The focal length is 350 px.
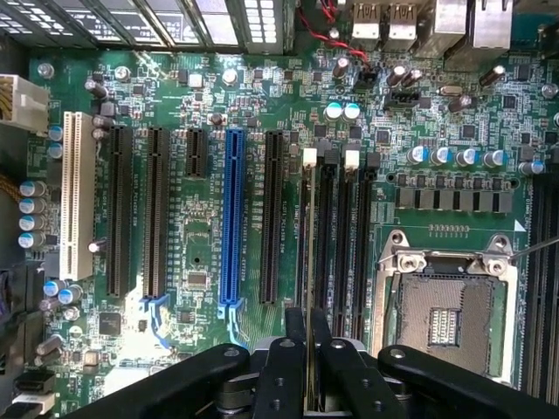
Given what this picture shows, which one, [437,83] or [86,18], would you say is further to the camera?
[437,83]

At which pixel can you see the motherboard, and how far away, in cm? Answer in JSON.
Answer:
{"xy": [202, 254], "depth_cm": 18.8}

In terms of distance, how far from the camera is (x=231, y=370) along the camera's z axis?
94 mm

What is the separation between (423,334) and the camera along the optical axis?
185mm

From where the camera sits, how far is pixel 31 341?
0.18 meters

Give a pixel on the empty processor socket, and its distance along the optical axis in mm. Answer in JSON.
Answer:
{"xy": [445, 323], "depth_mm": 184}

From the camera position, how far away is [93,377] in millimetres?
189

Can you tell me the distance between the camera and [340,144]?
0.605 feet

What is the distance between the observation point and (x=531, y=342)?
0.18 metres

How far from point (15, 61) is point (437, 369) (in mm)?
237

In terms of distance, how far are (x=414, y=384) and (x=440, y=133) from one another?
0.14 metres

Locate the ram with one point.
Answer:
[307, 362]

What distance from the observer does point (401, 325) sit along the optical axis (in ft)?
0.61

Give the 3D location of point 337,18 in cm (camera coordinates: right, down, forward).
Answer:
(2.9, -9.6, 16.8)

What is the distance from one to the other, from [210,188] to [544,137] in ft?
0.60

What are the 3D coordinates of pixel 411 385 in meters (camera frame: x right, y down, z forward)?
(0.037, 0.047, 0.094)

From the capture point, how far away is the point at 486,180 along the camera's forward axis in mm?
184

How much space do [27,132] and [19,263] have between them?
71 mm
